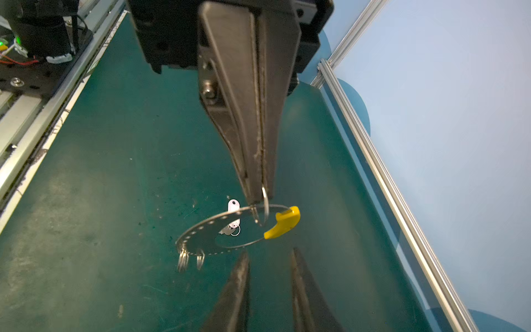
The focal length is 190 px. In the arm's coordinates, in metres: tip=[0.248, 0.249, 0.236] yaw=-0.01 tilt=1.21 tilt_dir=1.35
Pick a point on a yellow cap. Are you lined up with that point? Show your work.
Yellow cap: pixel (292, 213)
Going straight down, the gripper lands at: (185, 293)
Error right in the image ≈ 0.012 m
Error up in the image ≈ 0.020 m
Image right, in the arm's axes = (cos(yaw), sin(yaw)) = (cos(-0.01), sin(-0.01)) = (1.000, -0.010)
Image up, in the arm's axes = (-sin(yaw), cos(yaw)) = (0.010, 1.000)
Move = error right * image right + error up * image up = 0.012 * (1.000, -0.010) + 0.020 * (0.010, 1.000) = (0.012, 0.020) m
New position = tip + move = (0.248, 0.249) + (0.012, 0.020) = (0.260, 0.269) m
Distance to move = sqrt(0.012^2 + 0.020^2) = 0.023 m
Lined up (within 0.02 m)? 0.023 >= 0.02, so no
